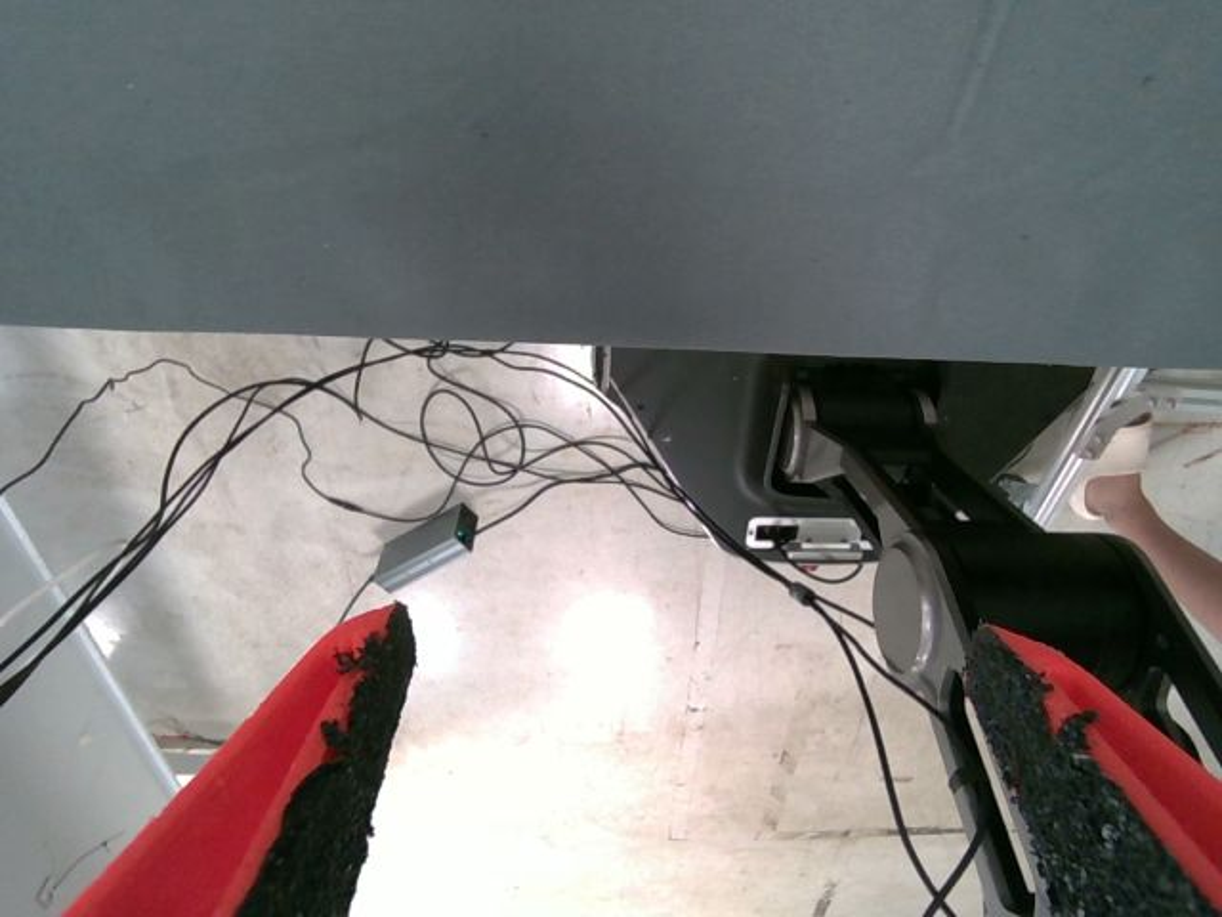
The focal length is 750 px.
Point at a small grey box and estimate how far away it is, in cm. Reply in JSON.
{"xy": [426, 549], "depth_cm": 139.2}
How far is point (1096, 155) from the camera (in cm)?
20.2
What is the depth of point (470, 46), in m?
0.180
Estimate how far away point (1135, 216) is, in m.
0.213
